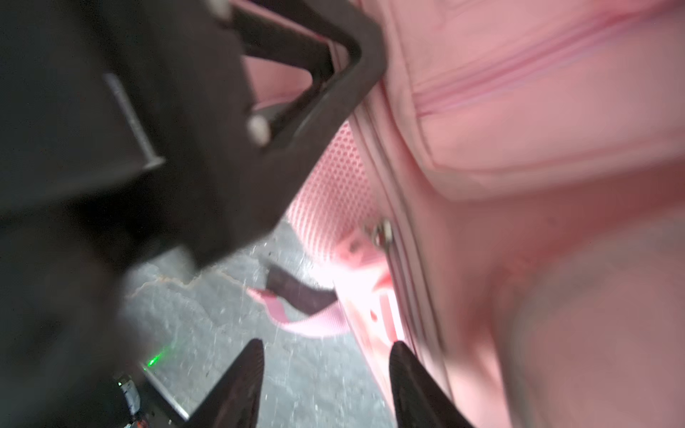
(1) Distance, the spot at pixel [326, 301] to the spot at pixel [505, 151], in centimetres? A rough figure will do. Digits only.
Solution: 15
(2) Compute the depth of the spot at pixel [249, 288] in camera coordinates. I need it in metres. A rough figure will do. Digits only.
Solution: 0.21
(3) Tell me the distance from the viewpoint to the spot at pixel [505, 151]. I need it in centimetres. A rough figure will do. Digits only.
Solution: 8
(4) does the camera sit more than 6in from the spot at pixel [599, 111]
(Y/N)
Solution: N
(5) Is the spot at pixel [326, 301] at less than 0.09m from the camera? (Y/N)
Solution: N
